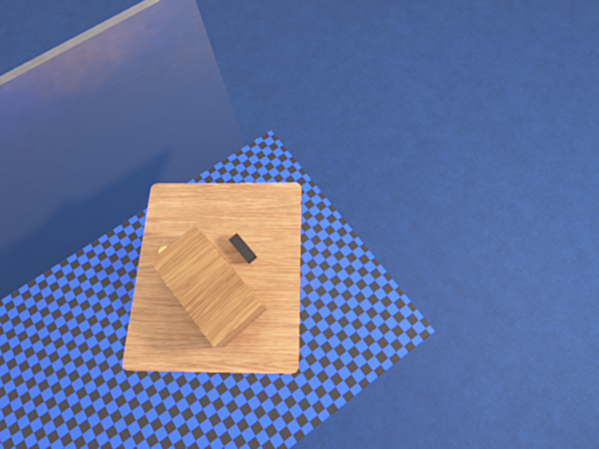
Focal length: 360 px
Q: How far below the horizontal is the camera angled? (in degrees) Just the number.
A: 71
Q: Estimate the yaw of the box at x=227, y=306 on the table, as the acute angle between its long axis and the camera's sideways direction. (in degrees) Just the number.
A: 49
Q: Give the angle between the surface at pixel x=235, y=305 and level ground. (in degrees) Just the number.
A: 0
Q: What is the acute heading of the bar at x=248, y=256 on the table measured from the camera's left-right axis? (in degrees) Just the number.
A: 49
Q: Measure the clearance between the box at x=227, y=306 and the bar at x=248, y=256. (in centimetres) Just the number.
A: 2.9
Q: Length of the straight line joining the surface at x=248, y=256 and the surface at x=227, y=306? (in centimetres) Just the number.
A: 11.9
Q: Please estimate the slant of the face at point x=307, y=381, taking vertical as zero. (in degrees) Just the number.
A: 90
